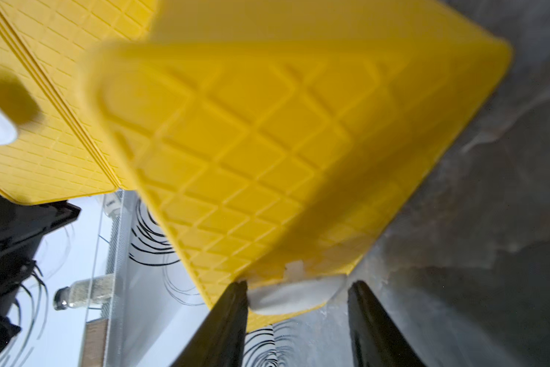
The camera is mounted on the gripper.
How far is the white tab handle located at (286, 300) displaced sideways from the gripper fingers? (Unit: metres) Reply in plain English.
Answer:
The arm's lateral step to align the jaws with the white tab handle located at (286, 300) is 0.005 m to the left.
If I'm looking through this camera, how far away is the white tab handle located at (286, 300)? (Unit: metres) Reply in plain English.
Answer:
Looking through the camera, the white tab handle located at (286, 300) is about 0.097 m away.
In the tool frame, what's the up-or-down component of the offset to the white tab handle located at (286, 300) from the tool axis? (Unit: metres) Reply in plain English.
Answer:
For the arm to point straight at the white tab handle located at (286, 300), its up/down shift in the gripper's own frame is 0.004 m down.
